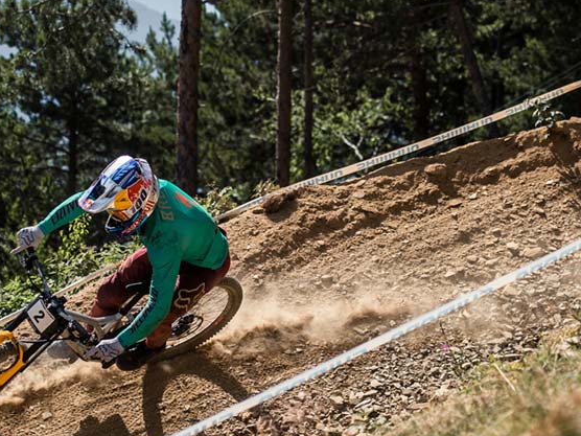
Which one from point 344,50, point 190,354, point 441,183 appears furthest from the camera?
point 344,50

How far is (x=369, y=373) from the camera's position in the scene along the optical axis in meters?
7.03

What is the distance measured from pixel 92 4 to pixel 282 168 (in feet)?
19.8

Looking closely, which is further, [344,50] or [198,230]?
[344,50]

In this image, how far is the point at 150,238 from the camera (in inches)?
269

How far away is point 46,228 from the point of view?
7.03m

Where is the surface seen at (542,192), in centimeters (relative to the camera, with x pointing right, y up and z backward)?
(282, 28, -924)

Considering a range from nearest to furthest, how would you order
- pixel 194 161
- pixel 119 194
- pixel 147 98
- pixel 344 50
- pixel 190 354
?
pixel 119 194 → pixel 190 354 → pixel 194 161 → pixel 344 50 → pixel 147 98

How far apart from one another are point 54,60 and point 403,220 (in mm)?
13820

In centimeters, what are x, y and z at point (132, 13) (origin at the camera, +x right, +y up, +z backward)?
(-520, 674, -2731)

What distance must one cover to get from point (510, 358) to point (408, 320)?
4.17 ft

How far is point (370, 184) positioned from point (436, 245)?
1480 millimetres

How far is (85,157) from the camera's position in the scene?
37.2m

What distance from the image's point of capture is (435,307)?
798 cm

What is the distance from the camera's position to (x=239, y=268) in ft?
30.8

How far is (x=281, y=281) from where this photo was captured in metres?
9.00

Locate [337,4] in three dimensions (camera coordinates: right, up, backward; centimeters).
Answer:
(122, 560, -2172)

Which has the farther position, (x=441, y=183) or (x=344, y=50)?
(x=344, y=50)

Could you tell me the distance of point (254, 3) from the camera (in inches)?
1093

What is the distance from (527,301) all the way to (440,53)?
63.2ft

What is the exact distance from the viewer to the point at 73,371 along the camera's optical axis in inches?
310

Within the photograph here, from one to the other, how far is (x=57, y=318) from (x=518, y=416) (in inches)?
165

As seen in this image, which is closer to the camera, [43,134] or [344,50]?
[344,50]
